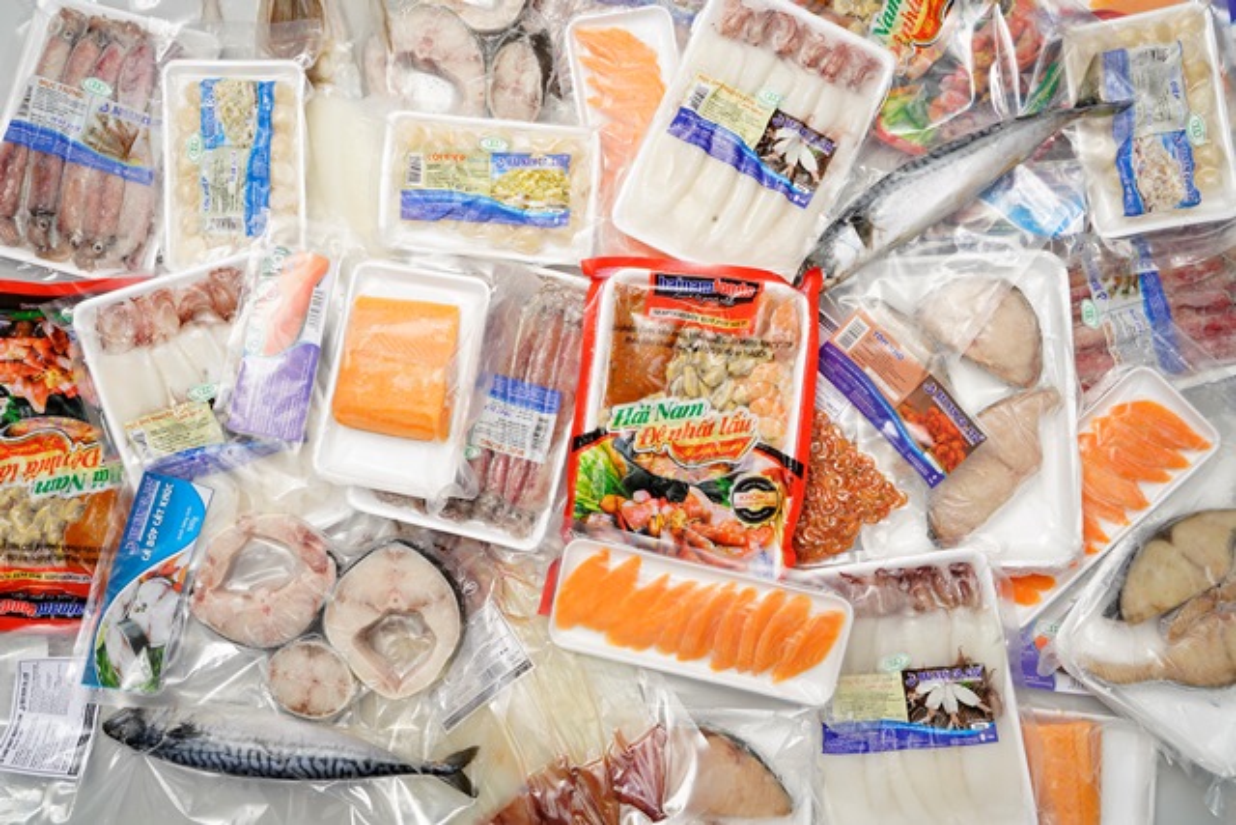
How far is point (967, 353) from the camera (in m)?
0.887
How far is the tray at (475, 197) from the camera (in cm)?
92.9
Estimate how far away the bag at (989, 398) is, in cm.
90.7
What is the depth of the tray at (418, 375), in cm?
90.5
